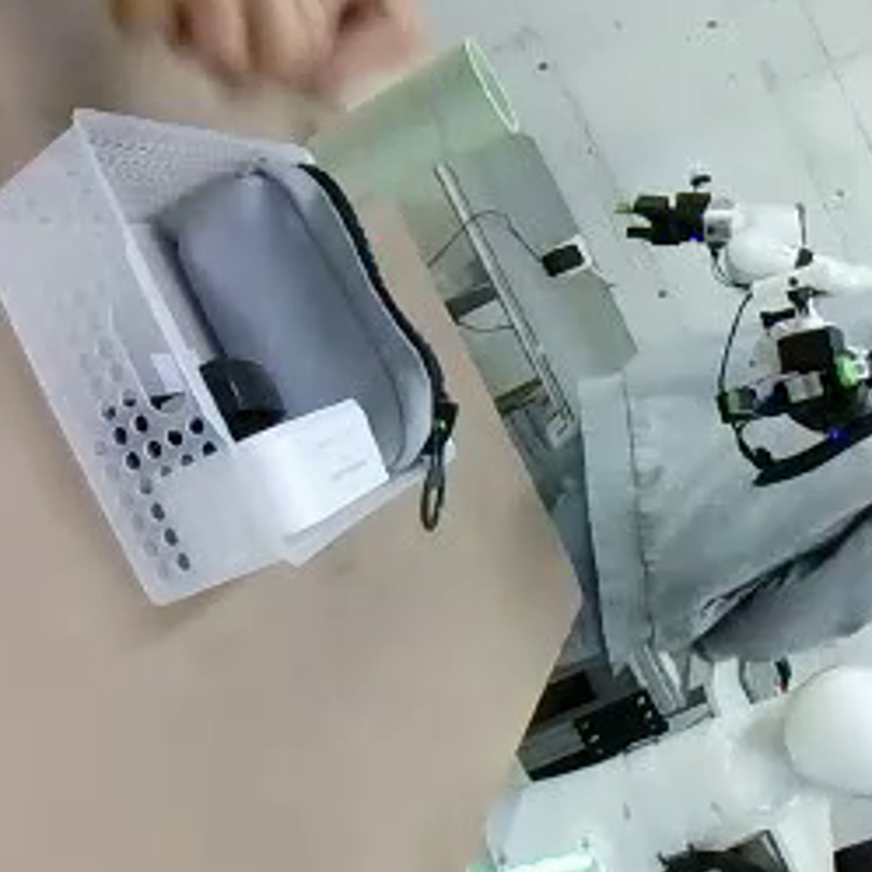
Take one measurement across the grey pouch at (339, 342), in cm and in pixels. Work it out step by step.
True span ~ 8.4 cm
Endpoints: (267, 383), (398, 310)
Span in the image = sqrt((398 - 267)**2 + (383 - 310)**2) = 150 px
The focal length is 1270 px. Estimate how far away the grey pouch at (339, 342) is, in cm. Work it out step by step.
Distance = focal length * true span / span in the image = 1270 * 8.4 / 150 = 71.1 cm
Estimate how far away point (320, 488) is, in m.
0.567
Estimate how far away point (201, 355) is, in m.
0.668
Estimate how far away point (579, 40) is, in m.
2.920
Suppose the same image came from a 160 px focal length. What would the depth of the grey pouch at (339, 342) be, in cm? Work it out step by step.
Distance = focal length * true span / span in the image = 160 * 8.4 / 150 = 9.0 cm
